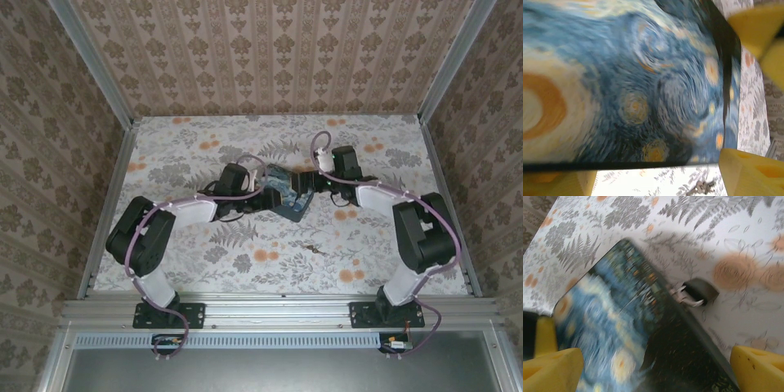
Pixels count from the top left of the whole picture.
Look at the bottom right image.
- What lateral offset do the fingertips have to make up to be aligned with the padlock at (699,292)? (Unit: cm) Reply in plain English.
- About 4.5 cm to the right, I think.
- Is the gripper going to be short of the padlock at (699,292) even after moving 4 cm in the direction it points? Answer yes or no.
- yes
- How much up-down offset separates the padlock at (699,292) from the TCP's approach line in the tool frame? (Unit: cm) Reply in plain English.
- Nudge it 0.4 cm up.
